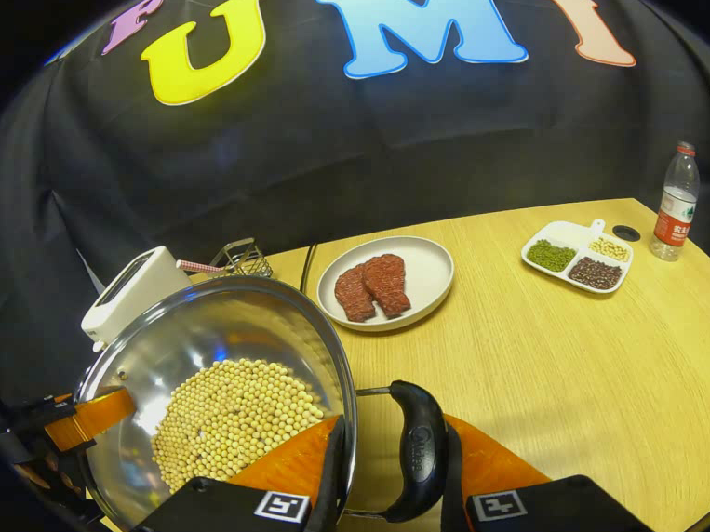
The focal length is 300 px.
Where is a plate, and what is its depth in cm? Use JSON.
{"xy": [425, 256], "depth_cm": 48.3}
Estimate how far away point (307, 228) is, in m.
0.645
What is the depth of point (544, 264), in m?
0.395
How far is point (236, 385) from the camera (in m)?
0.202
